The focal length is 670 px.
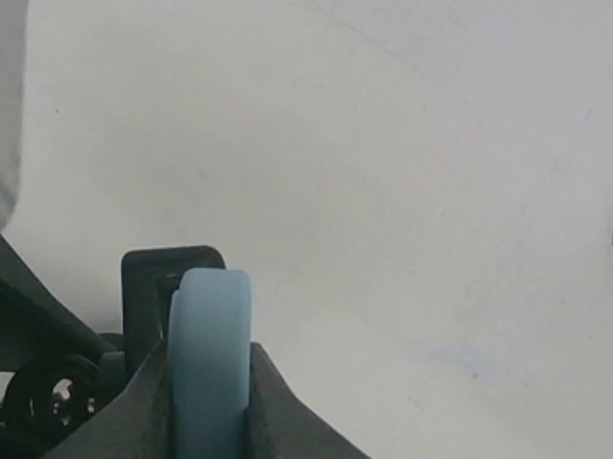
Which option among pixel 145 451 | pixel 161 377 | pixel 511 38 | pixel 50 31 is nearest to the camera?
pixel 145 451

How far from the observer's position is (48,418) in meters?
0.163

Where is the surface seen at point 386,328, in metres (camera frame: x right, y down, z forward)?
(0.043, 0.054, 0.367)

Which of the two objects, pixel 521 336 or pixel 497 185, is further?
pixel 497 185

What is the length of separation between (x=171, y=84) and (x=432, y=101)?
160 millimetres

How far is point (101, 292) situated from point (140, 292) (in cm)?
18.1

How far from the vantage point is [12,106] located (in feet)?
0.215

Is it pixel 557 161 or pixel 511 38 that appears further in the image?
pixel 511 38

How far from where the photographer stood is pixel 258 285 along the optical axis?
0.362 metres

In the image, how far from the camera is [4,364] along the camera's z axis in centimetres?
18.7

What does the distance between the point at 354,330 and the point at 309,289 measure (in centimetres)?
3.2

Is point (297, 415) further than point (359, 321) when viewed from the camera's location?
No

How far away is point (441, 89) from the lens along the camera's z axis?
1.419ft

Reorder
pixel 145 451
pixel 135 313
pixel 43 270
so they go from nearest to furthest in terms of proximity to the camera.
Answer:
1. pixel 145 451
2. pixel 135 313
3. pixel 43 270

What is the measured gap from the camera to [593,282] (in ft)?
1.320

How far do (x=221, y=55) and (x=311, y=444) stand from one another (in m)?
0.356

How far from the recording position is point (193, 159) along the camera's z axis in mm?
383

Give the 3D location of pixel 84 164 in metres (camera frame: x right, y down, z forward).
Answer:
(-0.126, -0.037, 0.369)

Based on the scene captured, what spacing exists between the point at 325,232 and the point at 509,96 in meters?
0.153

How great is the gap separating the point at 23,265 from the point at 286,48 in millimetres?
292

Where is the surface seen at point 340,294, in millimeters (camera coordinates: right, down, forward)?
(18, 36, 370)

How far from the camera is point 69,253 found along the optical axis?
0.348 metres

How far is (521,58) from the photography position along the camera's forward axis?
17.83 inches
